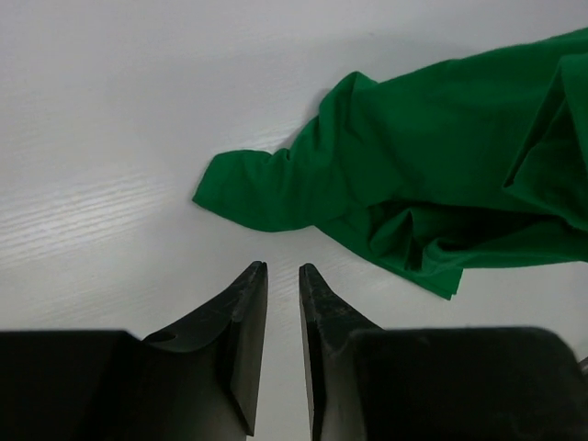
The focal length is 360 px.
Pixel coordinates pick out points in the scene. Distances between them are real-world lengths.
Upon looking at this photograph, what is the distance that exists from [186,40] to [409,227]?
0.239m

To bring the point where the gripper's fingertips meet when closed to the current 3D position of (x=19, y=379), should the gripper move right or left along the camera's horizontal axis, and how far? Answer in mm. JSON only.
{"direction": "left", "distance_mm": 19}

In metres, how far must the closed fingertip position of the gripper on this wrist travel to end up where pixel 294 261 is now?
0.173

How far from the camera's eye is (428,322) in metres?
0.374

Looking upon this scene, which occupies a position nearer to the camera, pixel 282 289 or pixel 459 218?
pixel 459 218

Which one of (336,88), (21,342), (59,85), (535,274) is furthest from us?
(535,274)

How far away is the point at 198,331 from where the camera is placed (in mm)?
78

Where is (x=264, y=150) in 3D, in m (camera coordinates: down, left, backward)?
(-0.065, 0.028, -0.311)

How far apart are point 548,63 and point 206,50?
9.54 inches

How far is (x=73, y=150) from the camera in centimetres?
26.1

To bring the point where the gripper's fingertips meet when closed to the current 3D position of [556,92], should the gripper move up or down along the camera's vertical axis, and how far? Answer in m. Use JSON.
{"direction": "up", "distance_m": 0.084}

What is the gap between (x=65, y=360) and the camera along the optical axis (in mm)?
33

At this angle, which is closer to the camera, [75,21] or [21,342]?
[21,342]

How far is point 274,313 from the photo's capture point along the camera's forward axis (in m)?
0.317

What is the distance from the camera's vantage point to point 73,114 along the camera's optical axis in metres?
0.261

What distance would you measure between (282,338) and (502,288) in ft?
0.873

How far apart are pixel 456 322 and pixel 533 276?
0.415 ft

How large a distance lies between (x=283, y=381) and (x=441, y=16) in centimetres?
39.8

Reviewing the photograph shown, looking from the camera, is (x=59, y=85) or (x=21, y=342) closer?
(x=21, y=342)

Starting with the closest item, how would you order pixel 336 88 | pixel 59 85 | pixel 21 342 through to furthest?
1. pixel 21 342
2. pixel 59 85
3. pixel 336 88

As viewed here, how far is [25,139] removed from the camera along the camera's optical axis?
0.251 metres

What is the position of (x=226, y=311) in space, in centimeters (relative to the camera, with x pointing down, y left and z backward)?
(2.2, 1.8, -9.1)

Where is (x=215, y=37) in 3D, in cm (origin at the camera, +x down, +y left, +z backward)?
(-15.6, 6.7, -29.5)

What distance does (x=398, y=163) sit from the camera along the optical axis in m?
0.284

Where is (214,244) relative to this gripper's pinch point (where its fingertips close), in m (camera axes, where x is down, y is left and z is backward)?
(0.000, 0.062, -0.148)

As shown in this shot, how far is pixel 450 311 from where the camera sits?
1.259 feet

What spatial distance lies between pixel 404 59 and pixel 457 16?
8.9 cm
